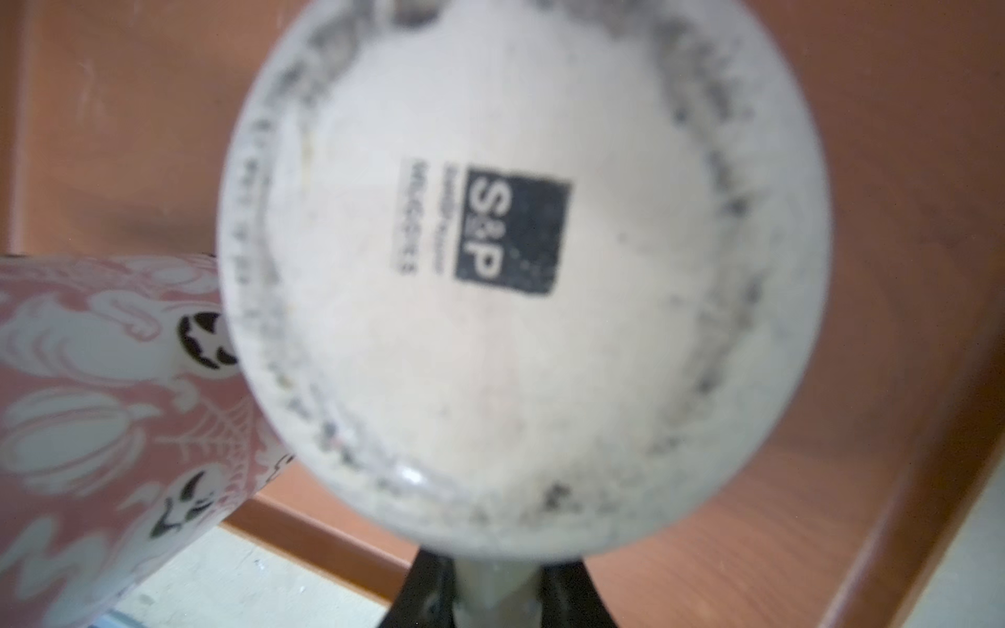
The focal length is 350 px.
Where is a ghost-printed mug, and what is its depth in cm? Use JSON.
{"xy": [141, 443], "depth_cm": 7.2}
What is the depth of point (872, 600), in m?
0.118
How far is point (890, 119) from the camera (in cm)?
10.4
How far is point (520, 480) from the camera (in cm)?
3.8
